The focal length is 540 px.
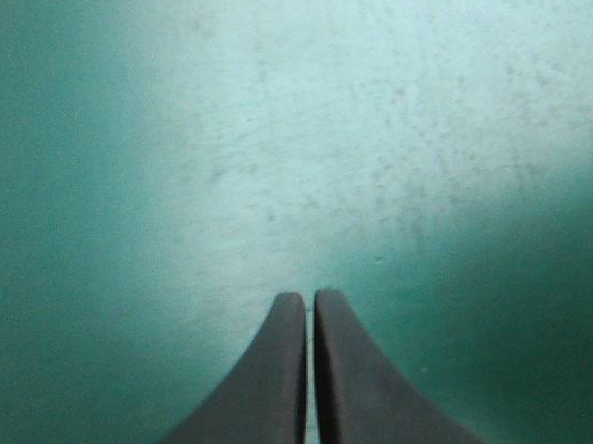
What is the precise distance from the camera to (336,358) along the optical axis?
89 mm

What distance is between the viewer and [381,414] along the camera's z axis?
7.3 centimetres

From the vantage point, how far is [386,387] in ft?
0.262

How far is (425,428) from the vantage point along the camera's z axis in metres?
0.069

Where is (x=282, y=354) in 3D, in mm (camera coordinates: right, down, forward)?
(-2, 22, 90)

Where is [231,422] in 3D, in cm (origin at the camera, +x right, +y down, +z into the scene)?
(-0.8, 2.6, 7.1)

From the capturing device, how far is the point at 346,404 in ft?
0.249

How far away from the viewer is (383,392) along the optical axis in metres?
0.079

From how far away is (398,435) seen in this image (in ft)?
0.221

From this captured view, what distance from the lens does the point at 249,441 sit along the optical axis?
6.7 centimetres

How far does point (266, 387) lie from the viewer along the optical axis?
0.263ft
